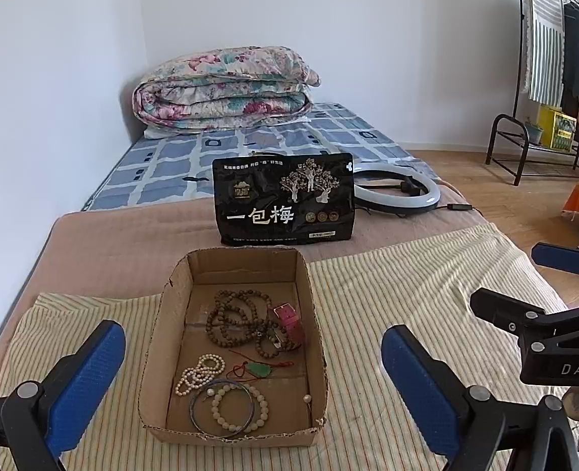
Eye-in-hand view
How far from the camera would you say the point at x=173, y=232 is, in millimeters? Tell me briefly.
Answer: That's 573 millimeters.
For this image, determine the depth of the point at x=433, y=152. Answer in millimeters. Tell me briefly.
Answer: Depth: 1939 millimeters.
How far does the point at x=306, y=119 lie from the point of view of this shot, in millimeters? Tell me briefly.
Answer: Estimated at 1296 millimeters.
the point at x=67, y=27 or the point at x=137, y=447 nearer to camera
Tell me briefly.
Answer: The point at x=137, y=447 sits closer.
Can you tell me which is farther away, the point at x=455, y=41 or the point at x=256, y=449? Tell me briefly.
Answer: The farther one is the point at x=455, y=41.
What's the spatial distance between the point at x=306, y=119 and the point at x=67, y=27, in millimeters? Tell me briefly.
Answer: Around 1009 millimeters.
